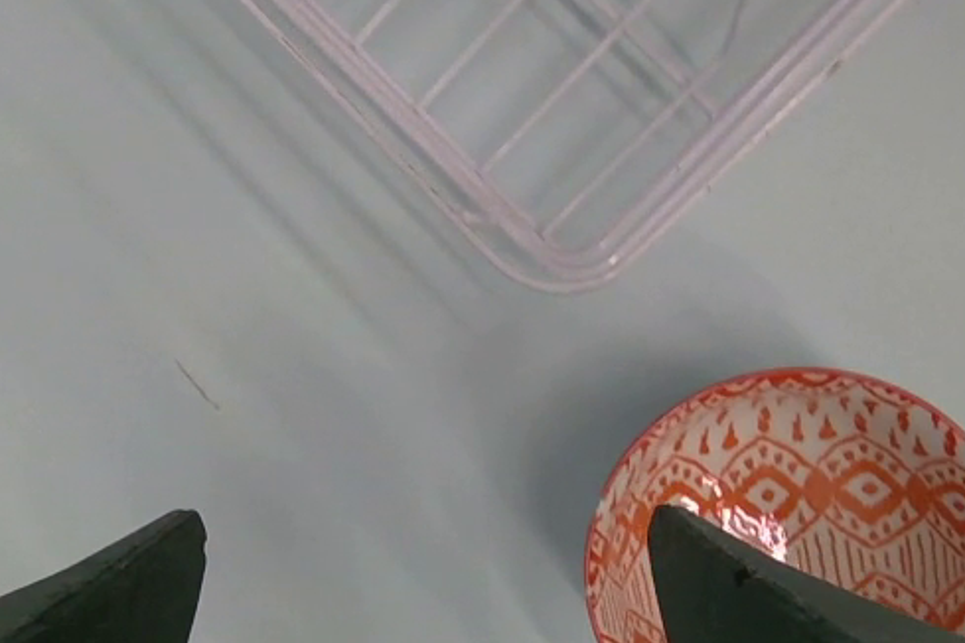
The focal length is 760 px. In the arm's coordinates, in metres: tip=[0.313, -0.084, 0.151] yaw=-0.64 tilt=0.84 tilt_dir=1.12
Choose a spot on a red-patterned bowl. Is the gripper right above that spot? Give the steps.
Red-patterned bowl: at (827, 468)
Spot straight below the gripper: (508, 456)
Gap right in the image ≈ 0.103 m
Gap up in the image ≈ -0.002 m
Image right, in the arm's axes = (cos(yaw), sin(yaw)) = (cos(-0.64), sin(-0.64)) = (0.802, -0.597)
Image up, in the arm's axes = (-sin(yaw), cos(yaw)) = (0.597, 0.802)
Move = gap right * image right + gap up * image up = 0.103 * (0.802, -0.597) + (-0.002) * (0.597, 0.802) = (0.081, -0.063) m
New position = tip + move = (0.313, -0.084) + (0.081, -0.063) = (0.394, -0.147) m
Distance to move = sqrt(0.081^2 + (-0.063)^2) = 0.103 m
Lined up (within 0.02 m)? 0.103 >= 0.02, so no
